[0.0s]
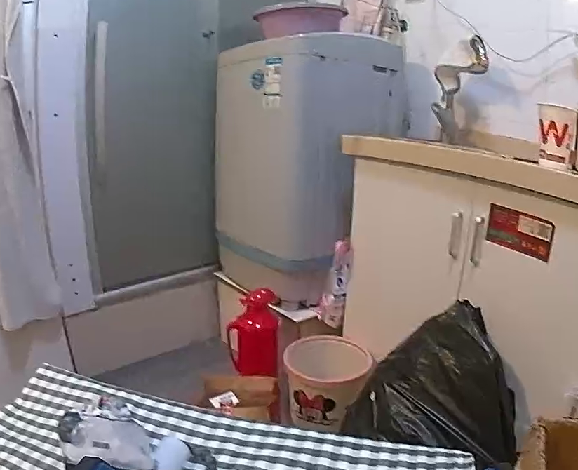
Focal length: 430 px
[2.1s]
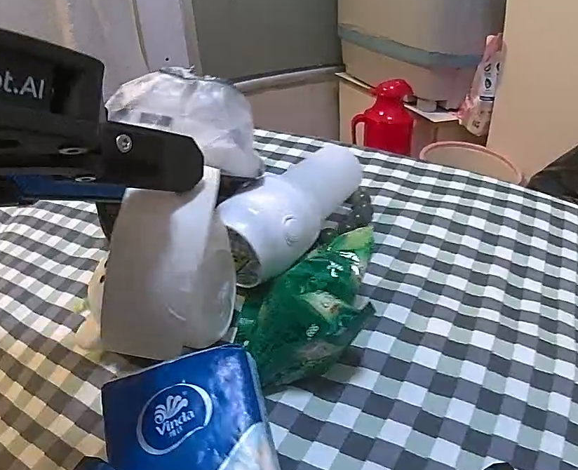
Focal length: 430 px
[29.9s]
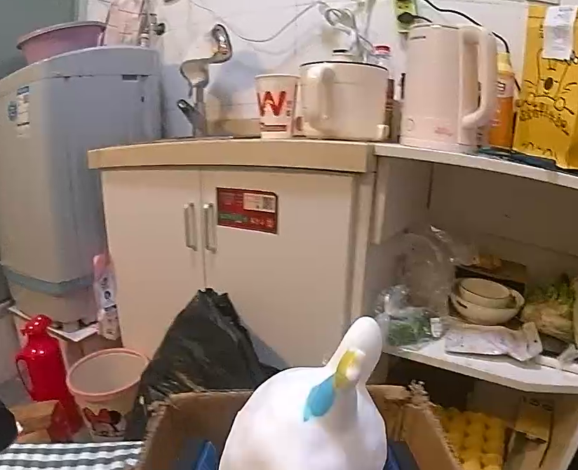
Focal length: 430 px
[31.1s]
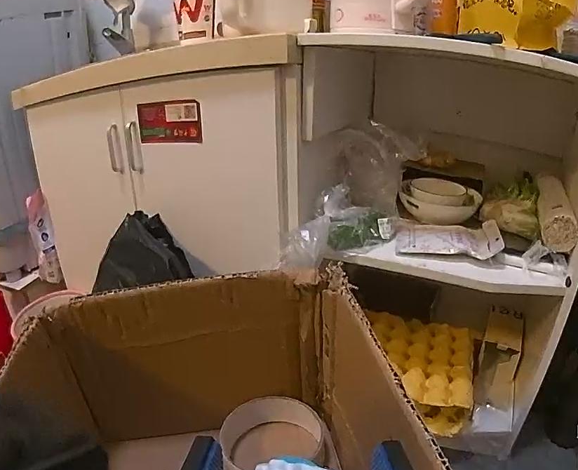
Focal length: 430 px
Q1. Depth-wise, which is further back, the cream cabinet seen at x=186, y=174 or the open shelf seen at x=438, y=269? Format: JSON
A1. {"estimate": "cream cabinet"}

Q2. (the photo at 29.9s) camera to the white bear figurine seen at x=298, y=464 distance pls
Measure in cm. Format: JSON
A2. {"estimate_cm": 8.6}

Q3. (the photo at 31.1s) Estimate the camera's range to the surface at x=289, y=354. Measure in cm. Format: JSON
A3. {"estimate_cm": 32.6}

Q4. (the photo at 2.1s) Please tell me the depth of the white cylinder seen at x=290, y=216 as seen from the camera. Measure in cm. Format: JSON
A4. {"estimate_cm": 18.0}

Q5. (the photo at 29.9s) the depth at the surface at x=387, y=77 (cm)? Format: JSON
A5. {"estimate_cm": 78.0}

